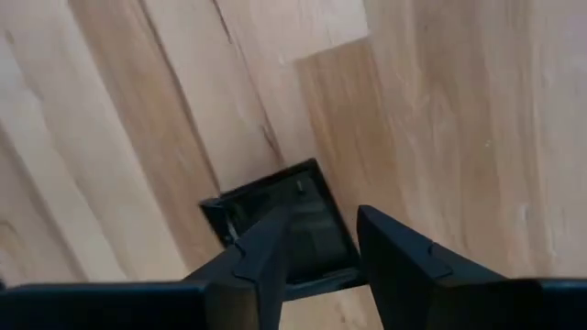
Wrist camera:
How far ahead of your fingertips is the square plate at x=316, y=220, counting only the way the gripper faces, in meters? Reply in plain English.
The remaining forward travel before the fingers are even with the square plate at x=316, y=220 is 0.023 m.
